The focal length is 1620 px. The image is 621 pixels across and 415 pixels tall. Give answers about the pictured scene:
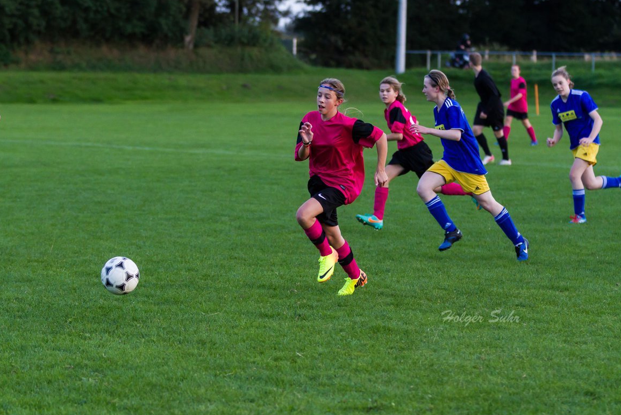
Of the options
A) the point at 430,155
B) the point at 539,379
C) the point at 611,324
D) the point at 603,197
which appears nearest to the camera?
the point at 539,379

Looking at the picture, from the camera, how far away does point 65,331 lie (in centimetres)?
1022

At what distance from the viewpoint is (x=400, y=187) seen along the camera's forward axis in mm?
23923

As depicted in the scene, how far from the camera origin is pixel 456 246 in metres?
15.6

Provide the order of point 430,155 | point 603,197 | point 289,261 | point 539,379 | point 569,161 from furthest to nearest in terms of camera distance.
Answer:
point 569,161 → point 603,197 → point 430,155 → point 289,261 → point 539,379

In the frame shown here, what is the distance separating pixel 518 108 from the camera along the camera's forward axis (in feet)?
120

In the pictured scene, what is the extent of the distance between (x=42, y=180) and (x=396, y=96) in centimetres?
936

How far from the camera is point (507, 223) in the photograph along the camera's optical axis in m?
14.4

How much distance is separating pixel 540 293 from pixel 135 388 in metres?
4.62

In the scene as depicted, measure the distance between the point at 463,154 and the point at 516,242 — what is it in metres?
1.00

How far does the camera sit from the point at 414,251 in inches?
598

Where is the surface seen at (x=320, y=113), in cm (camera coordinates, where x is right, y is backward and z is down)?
(7, -1240, -72)

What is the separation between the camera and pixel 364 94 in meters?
76.7

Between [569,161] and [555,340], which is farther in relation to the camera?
[569,161]

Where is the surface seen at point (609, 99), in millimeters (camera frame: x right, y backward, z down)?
(12664, -68749, -4578)

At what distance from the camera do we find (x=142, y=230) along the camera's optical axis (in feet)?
56.3

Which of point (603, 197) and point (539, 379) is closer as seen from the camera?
point (539, 379)

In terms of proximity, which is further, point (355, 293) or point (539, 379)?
point (355, 293)

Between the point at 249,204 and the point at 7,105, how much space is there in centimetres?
4375

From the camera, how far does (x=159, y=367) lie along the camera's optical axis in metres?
8.84

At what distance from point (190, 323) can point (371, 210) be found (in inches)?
387

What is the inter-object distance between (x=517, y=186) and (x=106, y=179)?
6349 mm

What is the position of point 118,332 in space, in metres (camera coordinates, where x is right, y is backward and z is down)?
(-1.20, -10.17, 0.78)
